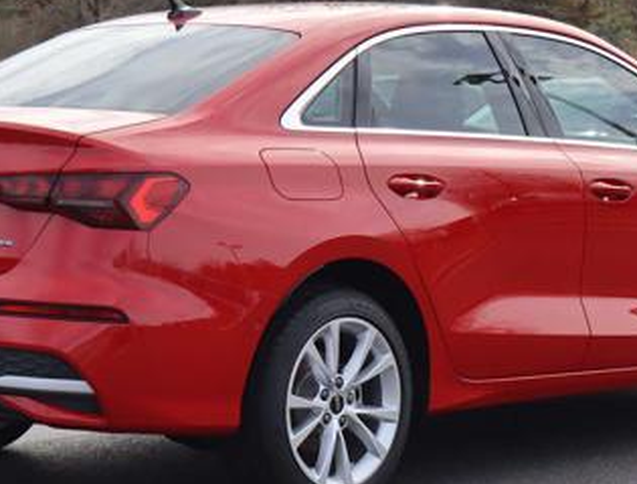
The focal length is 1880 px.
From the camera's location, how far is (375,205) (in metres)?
5.89

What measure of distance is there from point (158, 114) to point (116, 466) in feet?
5.09

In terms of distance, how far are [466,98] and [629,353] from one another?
3.79 ft

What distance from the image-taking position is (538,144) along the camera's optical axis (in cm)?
661

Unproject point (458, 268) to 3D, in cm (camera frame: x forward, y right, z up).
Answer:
(616, 46, -9)

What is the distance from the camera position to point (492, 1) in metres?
38.2

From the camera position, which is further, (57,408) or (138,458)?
(138,458)

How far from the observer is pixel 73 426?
532cm

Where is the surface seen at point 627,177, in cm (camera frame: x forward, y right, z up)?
(682, 112, 23)

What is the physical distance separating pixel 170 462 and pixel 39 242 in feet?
5.47

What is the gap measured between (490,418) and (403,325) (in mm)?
1783

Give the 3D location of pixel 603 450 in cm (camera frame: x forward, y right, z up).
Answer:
(711, 108, -79)

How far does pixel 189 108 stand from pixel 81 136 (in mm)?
463

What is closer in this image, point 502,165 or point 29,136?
point 29,136

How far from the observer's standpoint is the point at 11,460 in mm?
6770

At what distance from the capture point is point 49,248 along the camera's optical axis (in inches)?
209

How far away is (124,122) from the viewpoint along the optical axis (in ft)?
18.3

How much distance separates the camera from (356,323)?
5.85 metres

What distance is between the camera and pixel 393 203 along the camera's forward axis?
19.5ft

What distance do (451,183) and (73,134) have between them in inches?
54.4

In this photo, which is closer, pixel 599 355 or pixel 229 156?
pixel 229 156
